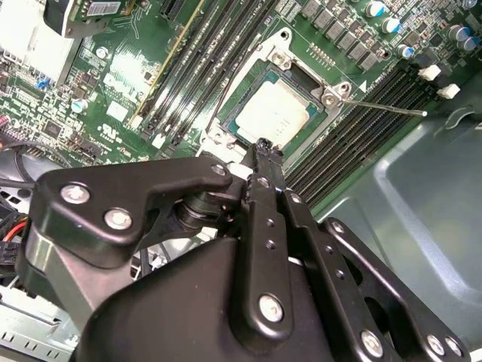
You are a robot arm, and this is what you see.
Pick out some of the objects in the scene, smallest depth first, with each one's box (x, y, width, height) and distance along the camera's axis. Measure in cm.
1. blue cylindrical capacitor: [381, 17, 20, 17]; 18.0 cm
2. blue cylindrical capacitor: [448, 25, 22, 16]; 18.4 cm
3. white plastic connector: [418, 65, 23, 16]; 18.4 cm
4. blue cylindrical capacitor: [398, 44, 16, 15]; 18.8 cm
5. white plastic connector: [438, 84, 22, 16]; 18.9 cm
6. black memory slot: [168, 0, 91, 124]; 19.1 cm
7. green motherboard: [0, 0, 482, 207]; 21.0 cm
8. white plastic connector: [152, 133, 14, 16]; 21.6 cm
9. black memory slot: [287, 62, 148, 145]; 22.3 cm

